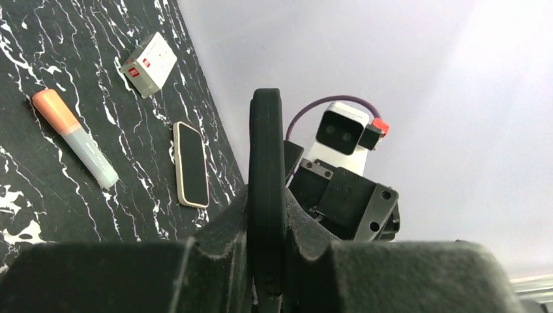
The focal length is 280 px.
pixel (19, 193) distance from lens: 24.4 cm
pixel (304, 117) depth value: 69.8 cm
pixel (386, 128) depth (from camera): 28.3 cm
